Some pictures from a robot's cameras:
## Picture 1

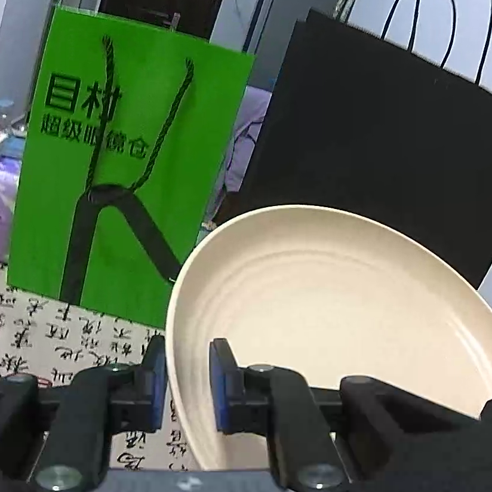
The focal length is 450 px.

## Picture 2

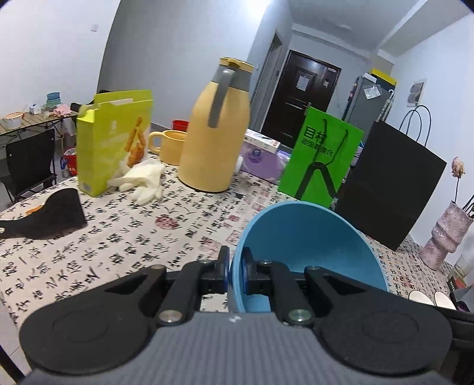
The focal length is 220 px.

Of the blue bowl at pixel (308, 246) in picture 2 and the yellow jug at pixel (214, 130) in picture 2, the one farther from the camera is the yellow jug.
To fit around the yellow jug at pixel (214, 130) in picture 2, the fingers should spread 13.8cm.
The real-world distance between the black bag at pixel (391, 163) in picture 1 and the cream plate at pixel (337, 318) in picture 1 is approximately 21.1cm.
